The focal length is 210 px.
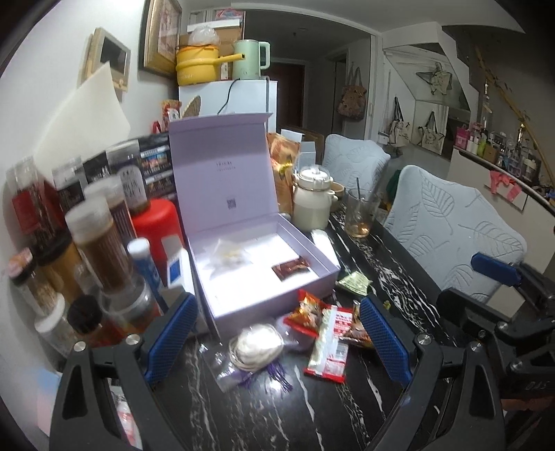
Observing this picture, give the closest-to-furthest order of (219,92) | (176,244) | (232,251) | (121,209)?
(121,209), (176,244), (232,251), (219,92)

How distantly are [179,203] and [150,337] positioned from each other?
381 millimetres

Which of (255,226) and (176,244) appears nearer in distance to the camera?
(176,244)

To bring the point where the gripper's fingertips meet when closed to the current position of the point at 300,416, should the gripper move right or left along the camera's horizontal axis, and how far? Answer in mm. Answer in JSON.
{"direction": "right", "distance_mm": 32}

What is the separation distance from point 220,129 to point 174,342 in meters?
0.445

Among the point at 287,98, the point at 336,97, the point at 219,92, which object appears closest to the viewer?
the point at 219,92

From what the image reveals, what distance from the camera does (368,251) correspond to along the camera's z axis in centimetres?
48.8

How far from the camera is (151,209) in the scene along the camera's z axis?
315 mm

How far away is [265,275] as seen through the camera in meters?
0.412

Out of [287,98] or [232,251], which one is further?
[287,98]

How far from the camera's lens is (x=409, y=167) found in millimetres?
518

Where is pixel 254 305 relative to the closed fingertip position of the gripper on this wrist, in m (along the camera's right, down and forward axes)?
(-0.030, 0.065, 0.157)

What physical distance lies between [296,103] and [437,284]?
3928 millimetres

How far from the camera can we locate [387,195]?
2015 millimetres

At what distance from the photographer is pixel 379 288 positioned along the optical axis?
0.386m

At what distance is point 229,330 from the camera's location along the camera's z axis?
29.0cm

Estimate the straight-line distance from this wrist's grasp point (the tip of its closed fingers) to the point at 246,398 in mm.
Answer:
203

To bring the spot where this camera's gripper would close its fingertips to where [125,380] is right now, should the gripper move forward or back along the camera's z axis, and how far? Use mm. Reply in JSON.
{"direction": "back", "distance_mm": 87}

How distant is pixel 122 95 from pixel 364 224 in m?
0.817

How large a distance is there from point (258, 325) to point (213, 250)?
0.753 ft

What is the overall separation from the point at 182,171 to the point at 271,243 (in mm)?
257

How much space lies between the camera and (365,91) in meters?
1.695

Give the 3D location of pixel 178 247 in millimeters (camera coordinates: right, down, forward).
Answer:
(-163, 21, 328)

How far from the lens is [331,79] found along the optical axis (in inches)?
100.36

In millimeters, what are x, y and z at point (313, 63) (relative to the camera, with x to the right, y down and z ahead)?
(648, -2987, 2798)

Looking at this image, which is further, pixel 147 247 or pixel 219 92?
pixel 219 92

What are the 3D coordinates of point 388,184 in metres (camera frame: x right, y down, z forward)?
(1.167, -0.518, 1.954)
